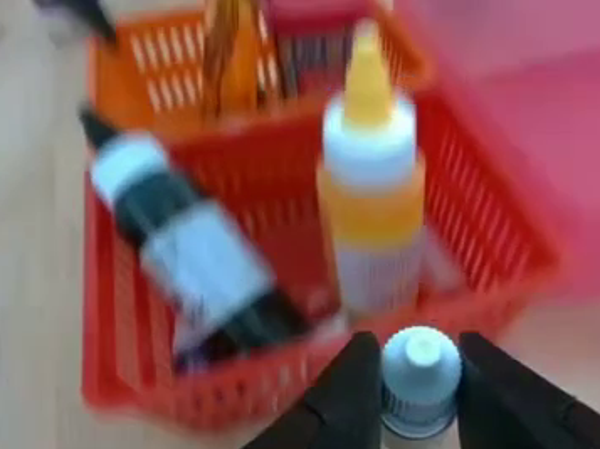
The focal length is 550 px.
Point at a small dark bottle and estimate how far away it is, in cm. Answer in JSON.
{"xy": [202, 261], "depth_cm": 19.3}
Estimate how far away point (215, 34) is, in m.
0.257
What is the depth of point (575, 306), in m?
0.234
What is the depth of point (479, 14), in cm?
31.1
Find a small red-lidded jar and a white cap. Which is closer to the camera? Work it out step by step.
Small red-lidded jar: pixel (318, 4), depth: about 23.4 cm
White cap: pixel (419, 359), depth: about 9.6 cm
Depths: 9.6 < 23.4
Closer to the camera: white cap
